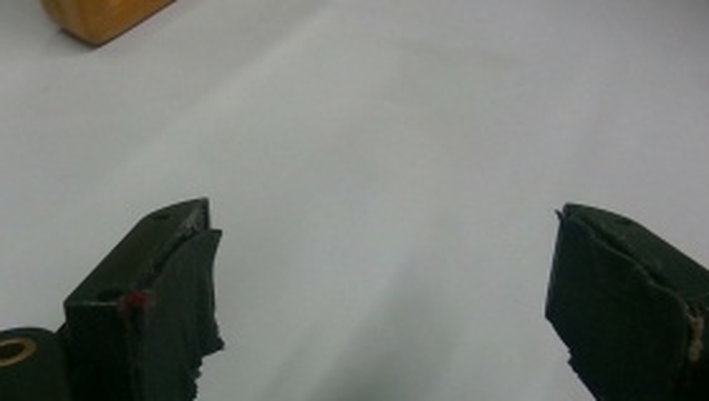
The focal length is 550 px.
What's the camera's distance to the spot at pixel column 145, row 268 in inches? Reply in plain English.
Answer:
Its depth is about 2.9 inches.
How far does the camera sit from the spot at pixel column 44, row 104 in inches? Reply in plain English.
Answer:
Depth: 6.7 inches.
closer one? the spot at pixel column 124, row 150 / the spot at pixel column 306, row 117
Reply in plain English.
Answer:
I'd say the spot at pixel column 124, row 150.
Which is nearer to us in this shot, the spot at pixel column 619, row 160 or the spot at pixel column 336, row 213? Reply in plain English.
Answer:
That's the spot at pixel column 336, row 213.
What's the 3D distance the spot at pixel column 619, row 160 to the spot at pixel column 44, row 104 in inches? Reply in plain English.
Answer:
Estimated: 8.1 inches.
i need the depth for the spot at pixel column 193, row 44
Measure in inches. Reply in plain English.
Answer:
I'd say 8.0 inches.
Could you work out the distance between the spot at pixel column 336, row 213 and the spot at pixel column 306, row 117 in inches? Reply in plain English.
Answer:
Around 1.6 inches, point to point.
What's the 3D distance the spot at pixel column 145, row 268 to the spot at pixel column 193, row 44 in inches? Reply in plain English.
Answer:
Around 5.8 inches, point to point.
